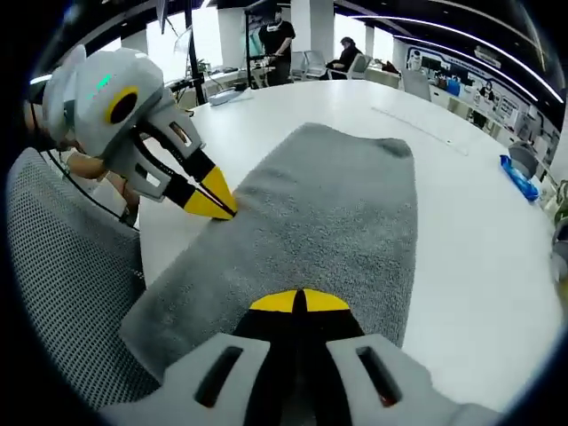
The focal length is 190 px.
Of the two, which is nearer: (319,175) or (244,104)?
(319,175)

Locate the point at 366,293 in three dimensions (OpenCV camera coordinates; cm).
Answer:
(5.1, 6.1, 11.5)

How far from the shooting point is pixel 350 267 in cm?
13.0

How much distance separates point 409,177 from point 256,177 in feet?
0.62

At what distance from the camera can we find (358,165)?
0.22 meters

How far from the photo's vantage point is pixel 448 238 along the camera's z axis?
144 millimetres

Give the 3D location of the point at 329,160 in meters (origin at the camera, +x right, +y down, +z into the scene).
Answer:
(0.045, -0.058, 0.230)

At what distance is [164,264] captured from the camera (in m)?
0.14

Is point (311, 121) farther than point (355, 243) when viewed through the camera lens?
Yes

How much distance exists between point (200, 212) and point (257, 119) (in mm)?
294

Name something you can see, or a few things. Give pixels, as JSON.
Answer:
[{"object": "mesh chair", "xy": [63, 294]}]

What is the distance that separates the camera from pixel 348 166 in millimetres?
220

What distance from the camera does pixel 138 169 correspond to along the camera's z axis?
111mm

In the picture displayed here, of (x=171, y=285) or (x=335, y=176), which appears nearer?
(x=171, y=285)

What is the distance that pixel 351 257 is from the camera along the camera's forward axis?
0.14 meters

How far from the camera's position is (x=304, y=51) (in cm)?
244.1

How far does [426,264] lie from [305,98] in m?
0.53

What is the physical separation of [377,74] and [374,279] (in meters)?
3.17
